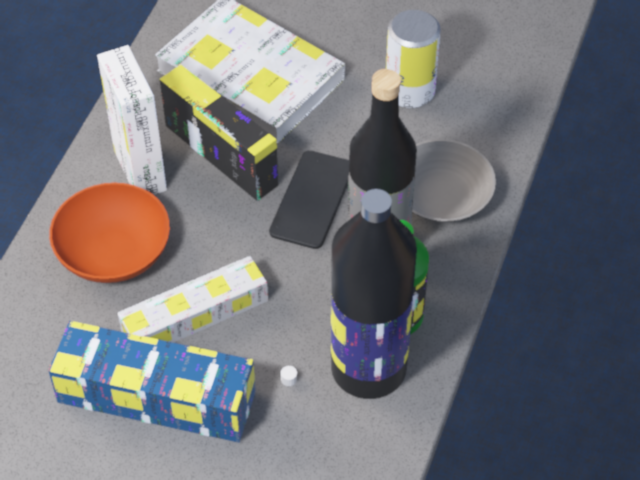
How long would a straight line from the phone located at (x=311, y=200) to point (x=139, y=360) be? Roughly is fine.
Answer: Around 1 ft.
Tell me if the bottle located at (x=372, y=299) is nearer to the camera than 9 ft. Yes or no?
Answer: Yes.
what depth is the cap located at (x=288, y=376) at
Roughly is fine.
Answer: Roughly 6 ft.
